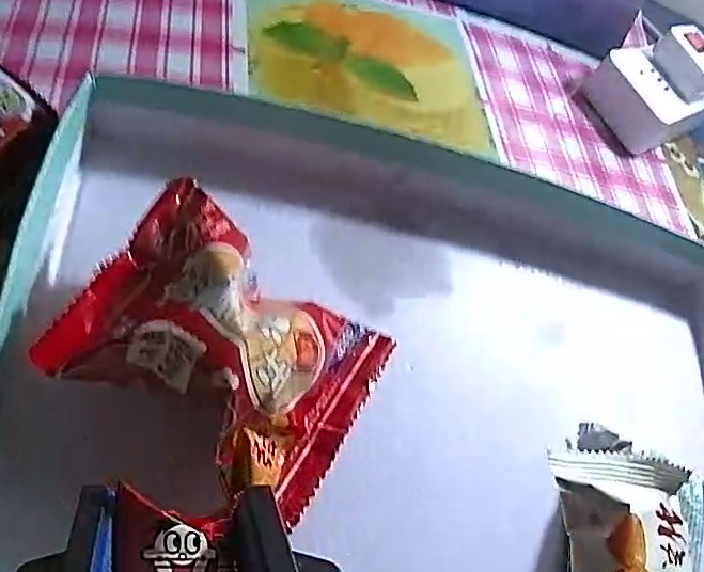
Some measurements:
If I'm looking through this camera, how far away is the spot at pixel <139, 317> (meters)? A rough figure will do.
0.15 meters
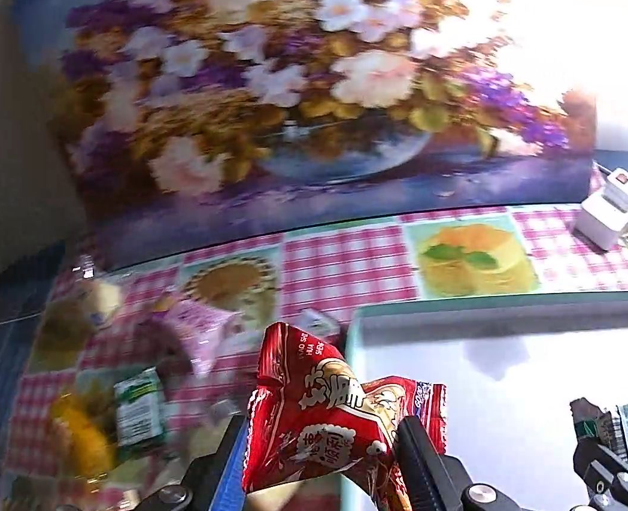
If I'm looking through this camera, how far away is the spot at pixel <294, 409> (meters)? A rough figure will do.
0.11 meters
